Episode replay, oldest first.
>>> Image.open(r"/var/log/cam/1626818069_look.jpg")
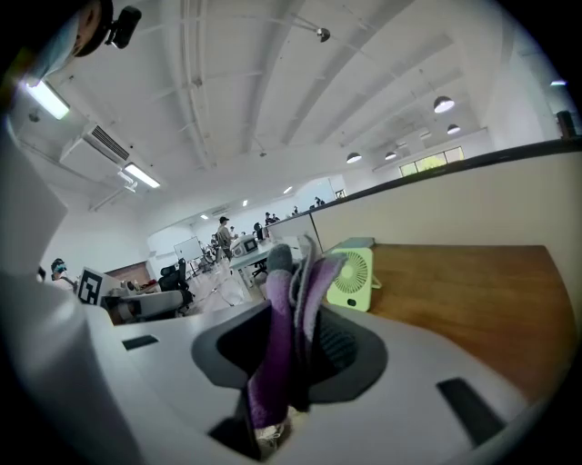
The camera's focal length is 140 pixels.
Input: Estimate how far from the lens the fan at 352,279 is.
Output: 1.1 feet
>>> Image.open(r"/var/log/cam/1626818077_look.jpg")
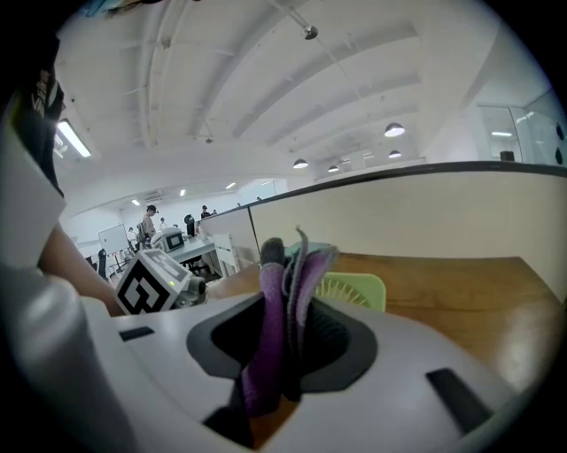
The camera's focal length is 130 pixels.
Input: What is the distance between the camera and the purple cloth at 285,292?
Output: 0.3 feet
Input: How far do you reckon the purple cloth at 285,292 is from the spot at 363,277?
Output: 0.3 feet
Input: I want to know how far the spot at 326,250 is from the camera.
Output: 0.3 feet
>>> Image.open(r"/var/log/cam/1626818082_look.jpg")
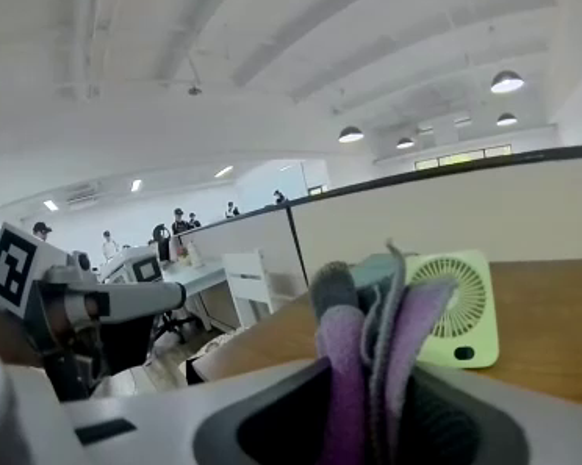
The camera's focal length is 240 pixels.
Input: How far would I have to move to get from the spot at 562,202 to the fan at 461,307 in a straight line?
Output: 1.5 feet
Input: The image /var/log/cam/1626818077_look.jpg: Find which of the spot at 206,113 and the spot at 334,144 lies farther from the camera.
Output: the spot at 334,144
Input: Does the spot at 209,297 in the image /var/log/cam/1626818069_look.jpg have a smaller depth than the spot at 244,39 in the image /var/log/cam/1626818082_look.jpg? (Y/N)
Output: Y
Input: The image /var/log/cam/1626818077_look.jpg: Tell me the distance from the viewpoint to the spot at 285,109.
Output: 10.2 feet
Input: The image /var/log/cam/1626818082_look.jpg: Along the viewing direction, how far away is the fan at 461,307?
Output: 0.8 feet
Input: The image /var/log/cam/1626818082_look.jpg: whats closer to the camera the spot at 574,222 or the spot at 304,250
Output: the spot at 574,222
